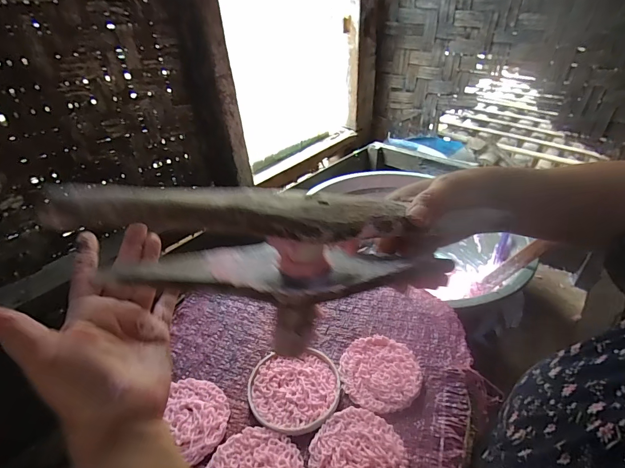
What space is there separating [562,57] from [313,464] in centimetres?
87.9

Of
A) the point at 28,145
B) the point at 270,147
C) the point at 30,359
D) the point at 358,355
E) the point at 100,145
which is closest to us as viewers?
the point at 30,359

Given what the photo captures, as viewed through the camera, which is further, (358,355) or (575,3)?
(575,3)

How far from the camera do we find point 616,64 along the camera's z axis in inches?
27.10

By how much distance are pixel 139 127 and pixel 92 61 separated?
0.122 metres

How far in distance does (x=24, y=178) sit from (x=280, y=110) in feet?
4.191

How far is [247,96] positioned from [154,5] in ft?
3.848

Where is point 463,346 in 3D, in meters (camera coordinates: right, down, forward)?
(0.157, 0.117, 0.369)

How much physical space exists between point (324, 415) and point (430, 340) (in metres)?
0.139

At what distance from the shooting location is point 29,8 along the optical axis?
48.1 cm

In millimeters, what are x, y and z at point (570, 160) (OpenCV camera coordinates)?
(670, -193, 921)

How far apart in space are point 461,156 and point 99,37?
884 mm

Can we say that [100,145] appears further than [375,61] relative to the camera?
No

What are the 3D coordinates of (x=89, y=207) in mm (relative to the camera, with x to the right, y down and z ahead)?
(-126, -15, 200)

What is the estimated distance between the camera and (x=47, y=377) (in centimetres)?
20.1

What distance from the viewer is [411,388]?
338 millimetres

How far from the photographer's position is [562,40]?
2.374 ft

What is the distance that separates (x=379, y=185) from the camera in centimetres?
81.3

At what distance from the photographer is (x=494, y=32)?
788mm

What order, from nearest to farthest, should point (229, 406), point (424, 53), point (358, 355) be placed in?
point (229, 406), point (358, 355), point (424, 53)

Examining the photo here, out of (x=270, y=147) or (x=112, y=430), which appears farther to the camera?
(x=270, y=147)

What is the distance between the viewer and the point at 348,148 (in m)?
1.029

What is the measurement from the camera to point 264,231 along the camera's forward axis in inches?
8.60
